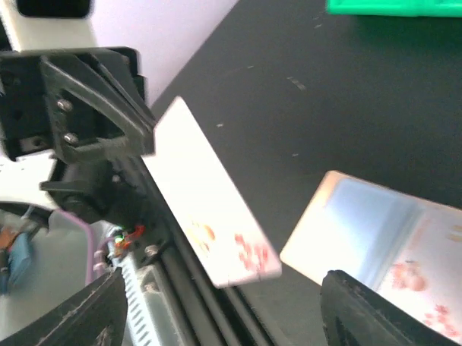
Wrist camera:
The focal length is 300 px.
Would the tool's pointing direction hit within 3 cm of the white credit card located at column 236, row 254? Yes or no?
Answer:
yes
